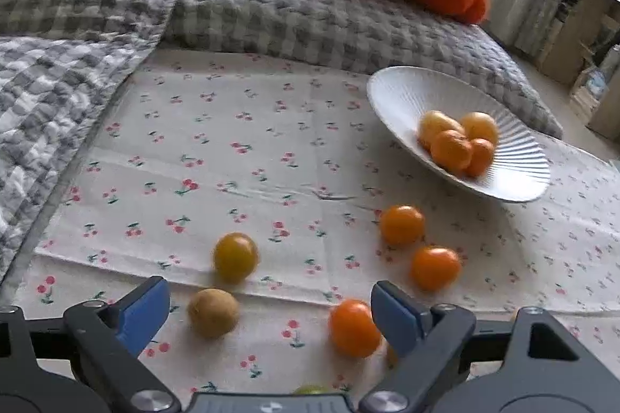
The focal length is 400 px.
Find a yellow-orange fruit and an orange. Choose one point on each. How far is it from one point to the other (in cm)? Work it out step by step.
Yellow-orange fruit: pixel (236, 257), depth: about 23.7 cm
Orange: pixel (354, 328), depth: about 21.4 cm
Difference across the image: about 7.8 cm
Depth difference = 23.7 - 21.4 = 2.3 cm
Straight-line distance = sqrt(difference across the image^2 + depth difference^2) = sqrt(7.8^2 + 2.3^2) = 8.1 cm
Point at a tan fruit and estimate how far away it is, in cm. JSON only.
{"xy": [212, 312], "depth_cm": 21.1}
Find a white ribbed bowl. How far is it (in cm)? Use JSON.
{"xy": [518, 169], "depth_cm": 35.7}
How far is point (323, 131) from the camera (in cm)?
37.6
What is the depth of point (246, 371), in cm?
20.8
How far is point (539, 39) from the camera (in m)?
1.911
